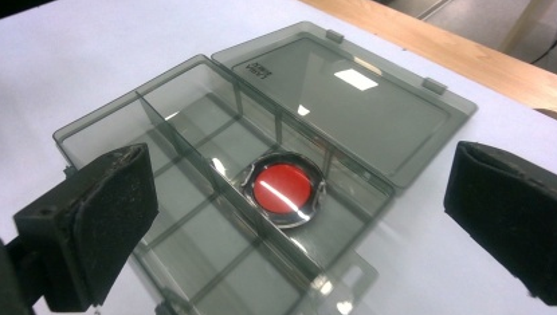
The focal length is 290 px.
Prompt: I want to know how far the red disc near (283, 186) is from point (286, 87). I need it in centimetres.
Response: Going straight from the red disc near (283, 186) to point (286, 87) covers 11.5 centimetres.

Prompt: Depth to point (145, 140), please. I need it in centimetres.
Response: In this image, the depth of point (145, 140) is roughly 25.1 centimetres.

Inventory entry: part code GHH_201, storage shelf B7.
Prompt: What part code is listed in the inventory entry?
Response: The part code listed is GHH_201.

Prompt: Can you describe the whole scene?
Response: A see-through grey plastic case with dividers lies open on a white tabletop, with its lid folded back flat. A round object with a red centre and a dark rim rests in one of its compartments. Black gripper fingers reach in from the left and right edges, and a strip of wood-coloured surface shows at the upper right.

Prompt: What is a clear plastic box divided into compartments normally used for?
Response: It is normally used for storing and sorting small items.

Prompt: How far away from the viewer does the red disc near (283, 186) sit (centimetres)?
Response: From the lens, the red disc near (283, 186) is about 21.0 centimetres away.

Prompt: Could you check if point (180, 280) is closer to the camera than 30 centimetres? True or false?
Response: True.

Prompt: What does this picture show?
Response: An open, translucent grey plastic organizer box holding a round red and black object sits on a white surface between two black gripper fingers.

